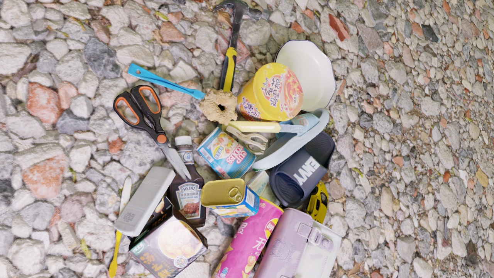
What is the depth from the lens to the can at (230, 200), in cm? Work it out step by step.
Edges: (200, 201), (259, 197)
Real size across the line of sight ≈ 12.4 cm
Size in pixels = √((259 - 200)² + (201 - 197)²) = 59 px
Focal length ≈ 350 px
Distance = focal length × real size / size in pixels = 350 × 12.4 / 59 = 73.6 cm
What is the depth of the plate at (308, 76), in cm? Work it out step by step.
Edges: (289, 40), (326, 106)
Real size across the line of sight ≈ 20.7 cm
Size in pixels = √((326 - 289)² + (106 - 40)²) = 76 px
Distance = focal length × real size / size in pixels = 350 × 20.7 / 76 = 95.3 cm
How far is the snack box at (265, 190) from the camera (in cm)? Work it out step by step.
Edges: (249, 179), (279, 204)
Real size across the line of sight ≈ 9.5 cm
Size in pixels = √((279 - 249)² + (204 - 179)²) = 39 px
Distance = focal length × real size / size in pixels = 350 × 9.5 / 39 = 85.3 cm
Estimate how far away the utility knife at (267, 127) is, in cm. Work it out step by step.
Edges: (228, 126), (305, 128)
Real size across the line of sight ≈ 17.9 cm
Size in pixels = √((305 - 228)² + (128 - 126)²) = 77 px
Distance = focal length × real size / size in pixels = 350 × 17.9 / 77 = 81.4 cm
